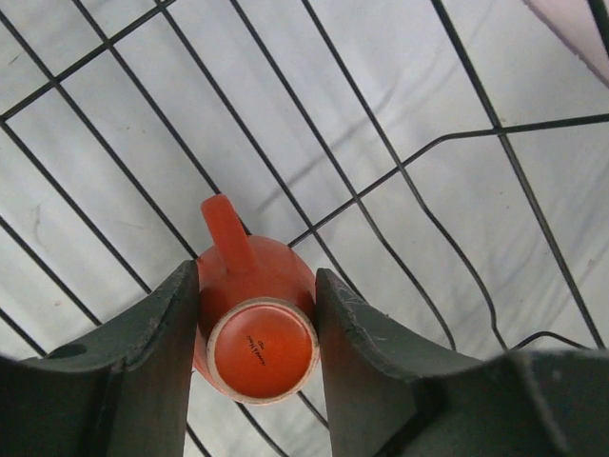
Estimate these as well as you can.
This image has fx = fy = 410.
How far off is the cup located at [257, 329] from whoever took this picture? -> ~12.3cm
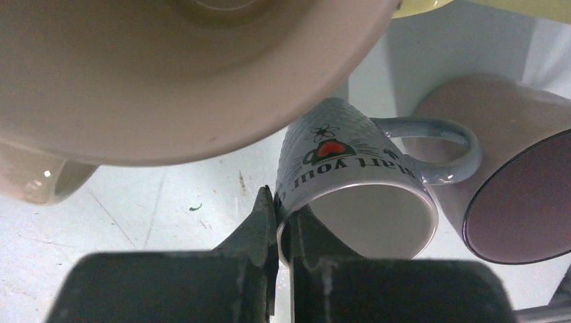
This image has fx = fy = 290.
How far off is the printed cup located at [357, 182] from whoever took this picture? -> ~10.2cm
